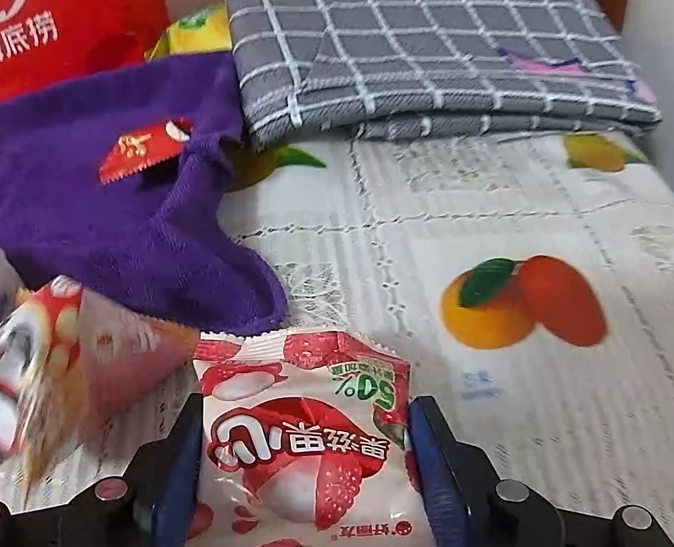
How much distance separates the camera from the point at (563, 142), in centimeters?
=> About 27 cm from the camera.
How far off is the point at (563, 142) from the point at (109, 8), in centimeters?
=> approx 36 cm
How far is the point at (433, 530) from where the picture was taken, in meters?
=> The point at (433, 530) sits about 0.08 m away.
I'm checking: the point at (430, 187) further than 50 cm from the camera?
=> no
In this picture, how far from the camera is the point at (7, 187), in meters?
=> Its depth is about 0.26 m.
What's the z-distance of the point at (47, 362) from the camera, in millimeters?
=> About 106 mm.
